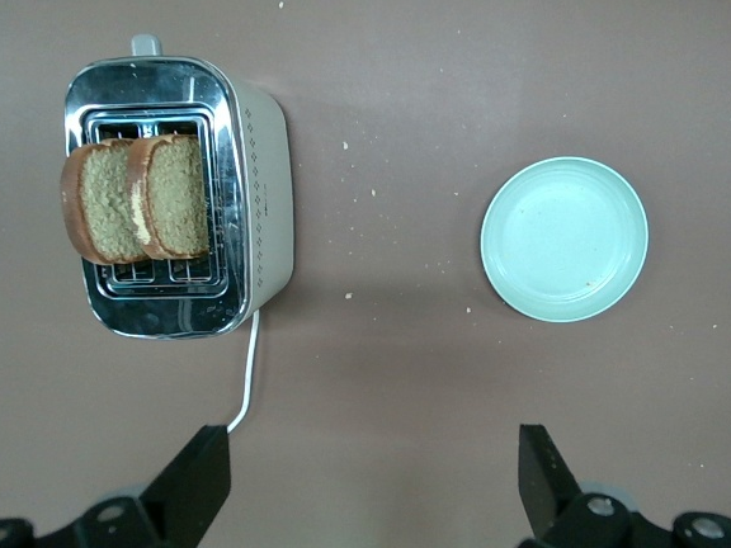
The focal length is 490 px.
Comparing the bread slice seen at x=164, y=170 with the blue plate seen at x=564, y=230, the longer one in reality is the blue plate.
In this photo, the way the toaster seen at x=146, y=94 must go, left or right, to reach the blue plate seen at x=564, y=230 is right.
If the bread slice seen at x=164, y=170 were picked up and set down at the blue plate seen at x=564, y=230, it would have traveled across the image to the right.
toward the bread slice seen at x=164, y=170, the camera-relative depth direction for the blue plate seen at x=564, y=230: closer
